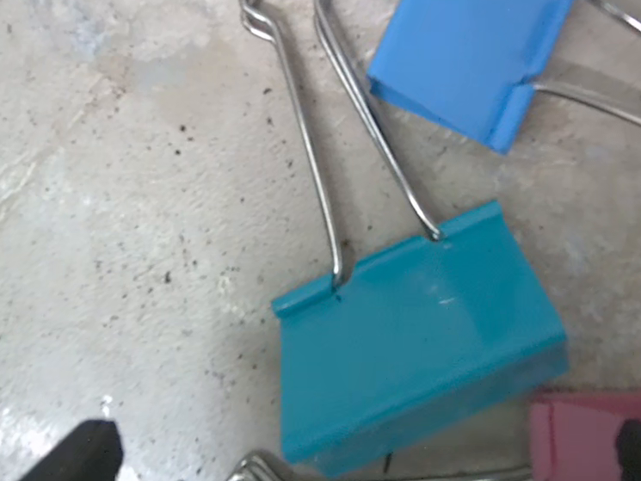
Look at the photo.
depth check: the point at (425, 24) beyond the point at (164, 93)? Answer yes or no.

No

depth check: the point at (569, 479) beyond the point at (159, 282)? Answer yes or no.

No

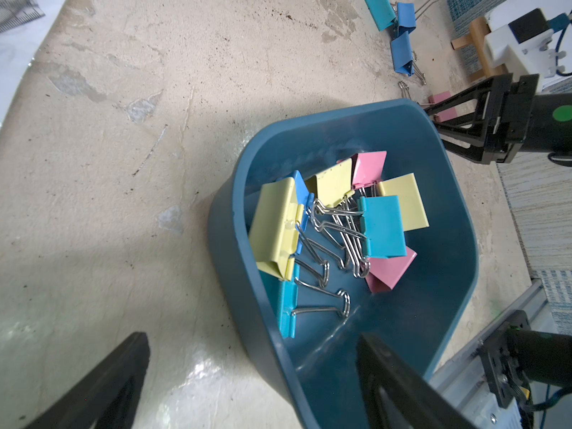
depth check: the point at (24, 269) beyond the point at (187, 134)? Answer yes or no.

No

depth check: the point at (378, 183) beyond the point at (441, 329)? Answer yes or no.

Yes

